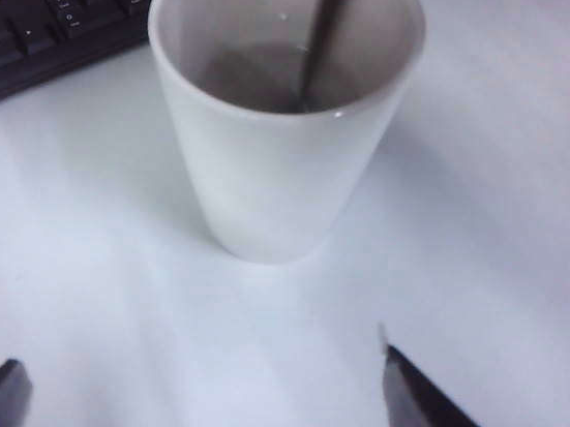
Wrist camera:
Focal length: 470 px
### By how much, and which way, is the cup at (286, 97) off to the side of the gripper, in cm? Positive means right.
2.4

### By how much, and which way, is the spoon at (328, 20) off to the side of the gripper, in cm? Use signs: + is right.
3.7

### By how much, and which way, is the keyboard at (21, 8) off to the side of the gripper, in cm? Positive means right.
-12.7

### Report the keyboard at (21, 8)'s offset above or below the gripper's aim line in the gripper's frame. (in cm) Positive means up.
3.3

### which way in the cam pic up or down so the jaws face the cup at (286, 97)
up

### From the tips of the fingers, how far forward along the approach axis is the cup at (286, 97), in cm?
12.6

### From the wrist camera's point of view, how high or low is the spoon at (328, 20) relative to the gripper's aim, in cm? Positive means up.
4.8

